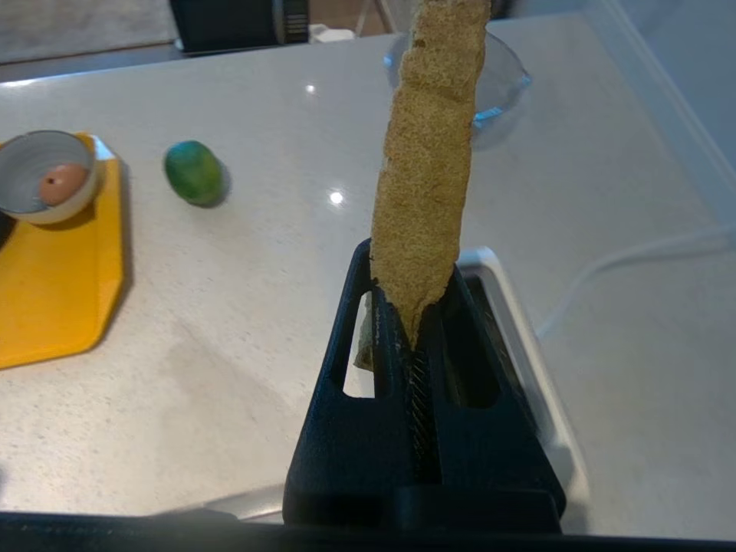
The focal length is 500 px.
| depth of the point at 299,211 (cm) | 61.2 |
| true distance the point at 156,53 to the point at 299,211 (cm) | 165.1 |
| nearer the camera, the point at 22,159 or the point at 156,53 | point at 22,159 |
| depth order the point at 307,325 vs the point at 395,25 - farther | point at 395,25 |
